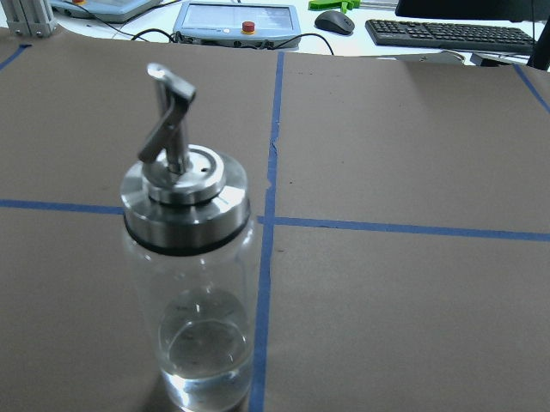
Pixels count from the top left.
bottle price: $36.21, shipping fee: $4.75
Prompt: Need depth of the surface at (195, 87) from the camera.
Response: 56 cm.

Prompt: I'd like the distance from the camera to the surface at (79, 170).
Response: 42 cm.

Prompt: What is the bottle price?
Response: $36.21

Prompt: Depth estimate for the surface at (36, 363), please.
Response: 27 cm.

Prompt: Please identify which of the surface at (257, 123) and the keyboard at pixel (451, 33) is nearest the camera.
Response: The surface at (257, 123).

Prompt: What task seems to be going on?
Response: Handling a clear dispenser bottle

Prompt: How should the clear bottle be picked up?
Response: Grip it gently around its body and keep it upright so the liquid doesn't spill.

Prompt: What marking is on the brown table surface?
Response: Blue lines cross it in a grid-like pattern.

